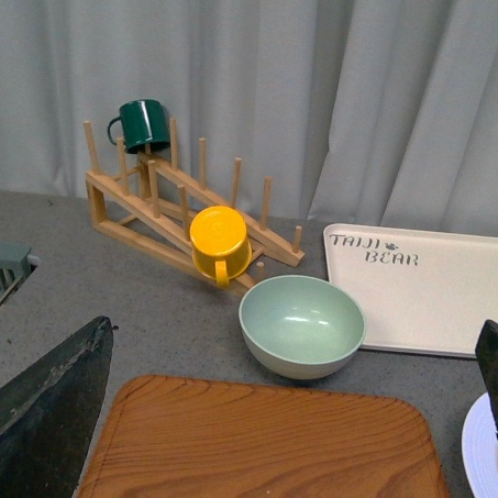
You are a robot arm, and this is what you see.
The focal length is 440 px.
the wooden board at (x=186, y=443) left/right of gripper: left
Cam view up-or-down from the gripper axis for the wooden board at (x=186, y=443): down
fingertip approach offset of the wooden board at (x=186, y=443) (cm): 17
